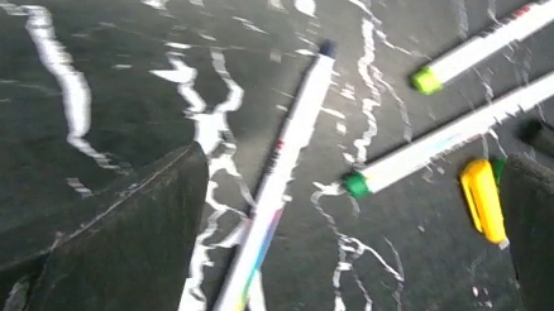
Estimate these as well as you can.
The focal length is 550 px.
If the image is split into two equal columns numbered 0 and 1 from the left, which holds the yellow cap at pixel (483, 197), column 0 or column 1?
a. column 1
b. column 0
a.

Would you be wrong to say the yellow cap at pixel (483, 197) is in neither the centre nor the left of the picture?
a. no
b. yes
a.

